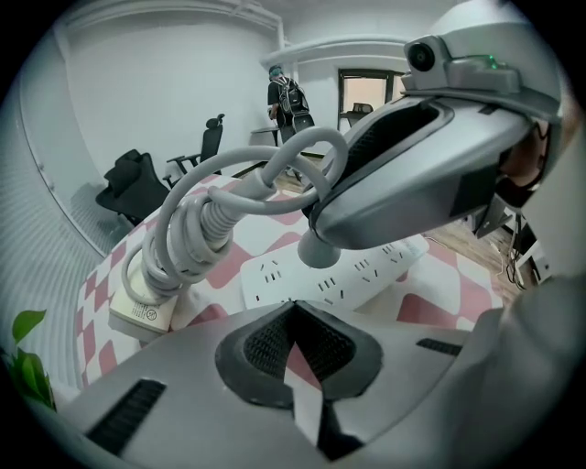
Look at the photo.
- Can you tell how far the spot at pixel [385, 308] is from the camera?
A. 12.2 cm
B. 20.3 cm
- A
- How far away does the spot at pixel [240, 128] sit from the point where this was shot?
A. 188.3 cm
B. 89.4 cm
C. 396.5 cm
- A
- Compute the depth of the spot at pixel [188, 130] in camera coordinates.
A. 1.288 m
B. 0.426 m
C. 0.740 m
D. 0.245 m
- A
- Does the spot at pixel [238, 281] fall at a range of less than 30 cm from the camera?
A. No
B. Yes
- B
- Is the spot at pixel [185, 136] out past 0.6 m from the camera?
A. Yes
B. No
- A
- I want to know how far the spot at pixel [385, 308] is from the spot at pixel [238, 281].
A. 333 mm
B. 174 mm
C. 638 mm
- B
